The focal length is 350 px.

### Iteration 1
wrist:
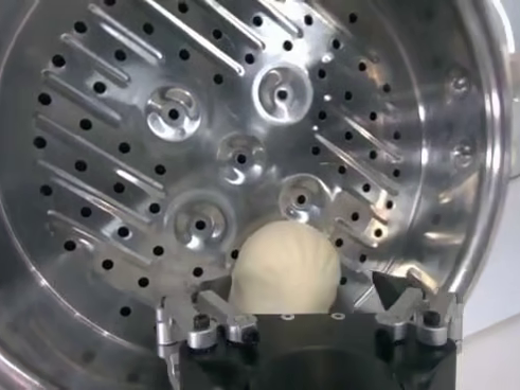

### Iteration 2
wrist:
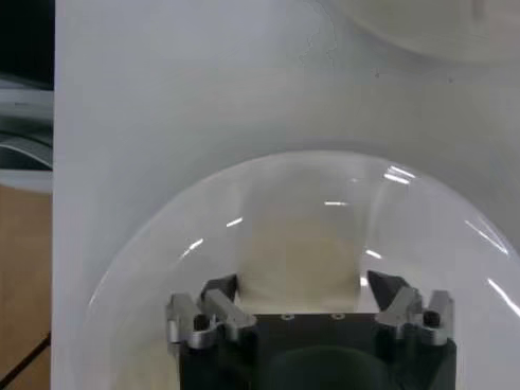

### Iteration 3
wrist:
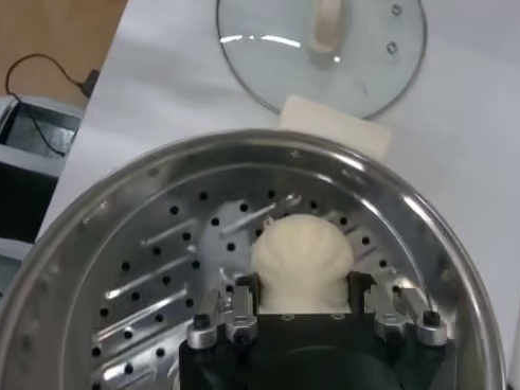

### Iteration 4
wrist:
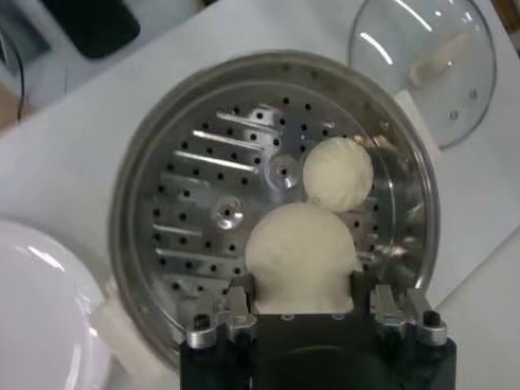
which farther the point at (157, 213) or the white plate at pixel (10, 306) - the white plate at pixel (10, 306)
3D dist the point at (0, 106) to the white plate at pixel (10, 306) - 0.896 meters
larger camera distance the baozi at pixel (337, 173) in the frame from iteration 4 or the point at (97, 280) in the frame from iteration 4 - the point at (97, 280) in the frame from iteration 4
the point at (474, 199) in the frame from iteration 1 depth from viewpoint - 0.207 meters
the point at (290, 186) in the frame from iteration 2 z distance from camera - 0.217 meters
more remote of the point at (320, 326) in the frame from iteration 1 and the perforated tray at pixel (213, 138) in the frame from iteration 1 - the perforated tray at pixel (213, 138) in the frame from iteration 1
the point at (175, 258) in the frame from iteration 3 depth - 0.272 meters
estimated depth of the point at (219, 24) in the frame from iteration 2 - 0.241 meters
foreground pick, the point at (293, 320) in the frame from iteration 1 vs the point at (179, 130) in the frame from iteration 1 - the point at (293, 320) in the frame from iteration 1
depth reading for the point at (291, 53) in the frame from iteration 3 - 0.453 meters
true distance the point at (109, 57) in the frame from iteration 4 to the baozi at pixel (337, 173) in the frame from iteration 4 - 0.852 meters
